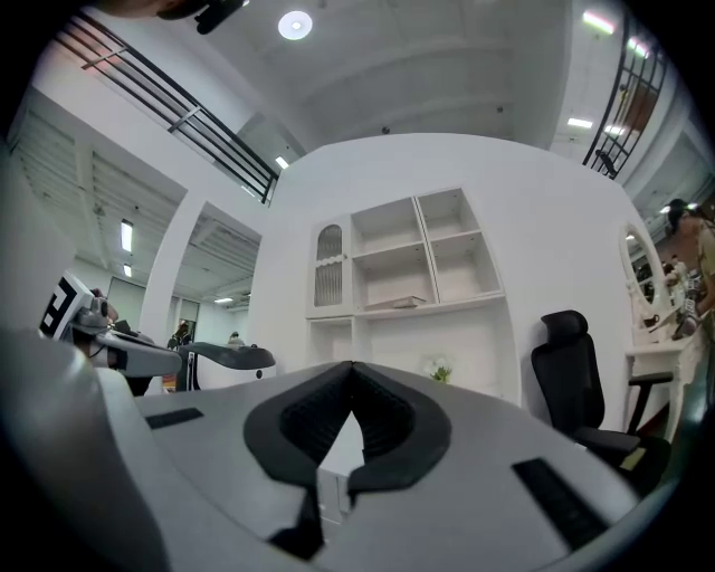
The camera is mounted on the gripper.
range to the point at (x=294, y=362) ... 1.15 m
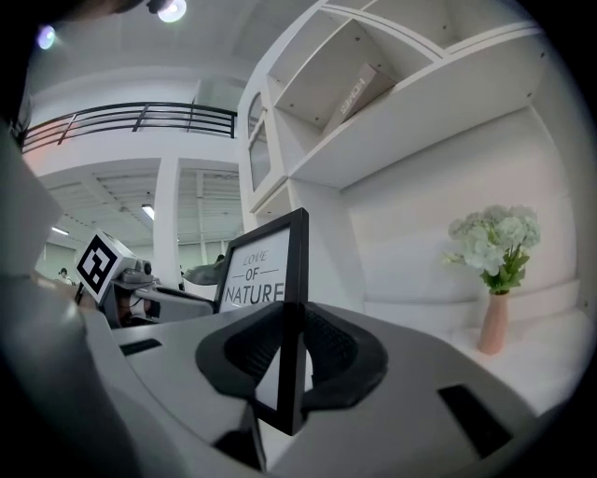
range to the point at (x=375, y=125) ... 0.21 m
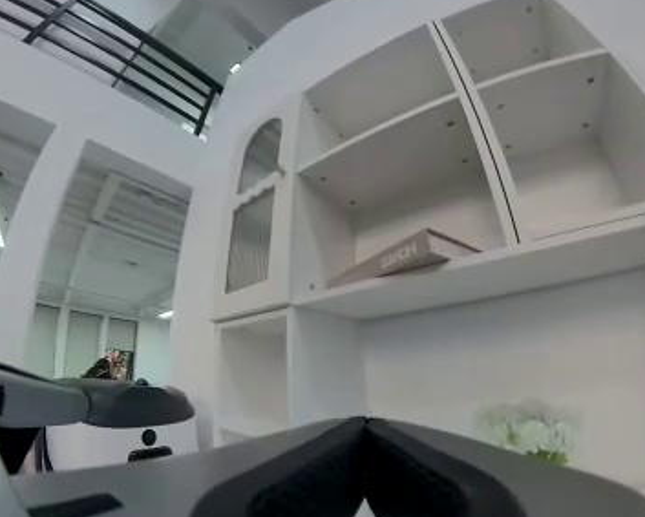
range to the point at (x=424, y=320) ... 0.60 m
